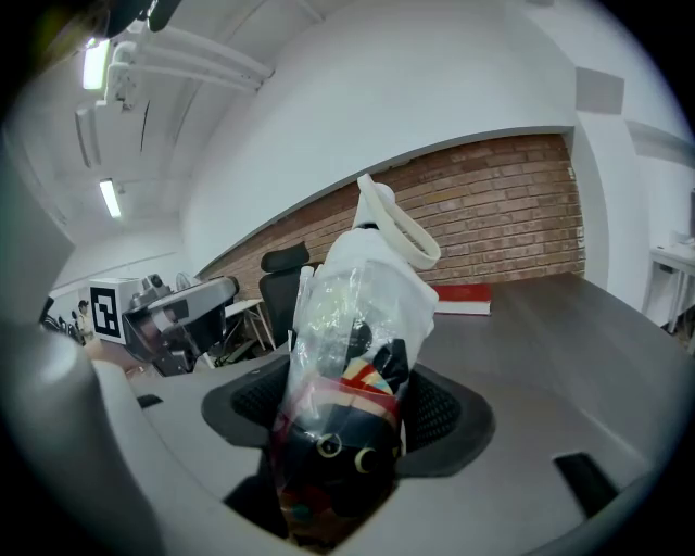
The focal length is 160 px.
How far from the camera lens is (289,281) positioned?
43.11 inches

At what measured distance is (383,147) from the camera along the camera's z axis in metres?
0.700

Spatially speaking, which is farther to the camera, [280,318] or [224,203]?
[224,203]

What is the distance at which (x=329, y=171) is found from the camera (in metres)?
0.877

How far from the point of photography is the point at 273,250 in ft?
4.969

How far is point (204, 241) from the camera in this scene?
2.164 m

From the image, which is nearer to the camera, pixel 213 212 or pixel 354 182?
pixel 354 182

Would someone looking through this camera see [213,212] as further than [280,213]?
Yes

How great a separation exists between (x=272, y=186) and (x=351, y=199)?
0.664m

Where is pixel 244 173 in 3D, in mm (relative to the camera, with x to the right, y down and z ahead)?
(-977, -984, 1262)

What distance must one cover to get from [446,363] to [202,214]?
3.288 metres

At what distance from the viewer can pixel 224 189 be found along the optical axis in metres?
1.516

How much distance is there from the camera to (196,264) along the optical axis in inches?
107.18

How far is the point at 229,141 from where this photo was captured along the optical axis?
129.2cm

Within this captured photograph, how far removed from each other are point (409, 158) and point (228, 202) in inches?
73.01

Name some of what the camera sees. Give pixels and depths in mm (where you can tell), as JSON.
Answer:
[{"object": "red book", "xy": [460, 298], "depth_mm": 510}, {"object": "umbrella", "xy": [353, 368]}]

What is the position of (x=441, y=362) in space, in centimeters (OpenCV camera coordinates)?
(22.7, 20.8, 33.9)

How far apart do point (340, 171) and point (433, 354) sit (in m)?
0.973
